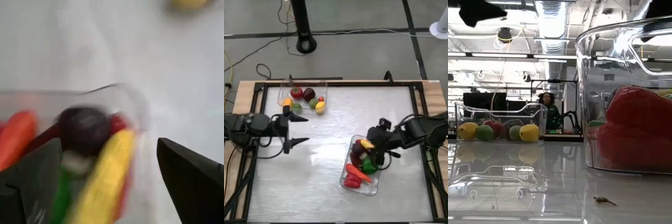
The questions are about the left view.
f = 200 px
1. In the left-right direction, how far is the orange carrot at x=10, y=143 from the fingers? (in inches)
3.9 in to the left
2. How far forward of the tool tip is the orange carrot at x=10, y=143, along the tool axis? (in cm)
around 10.6 cm
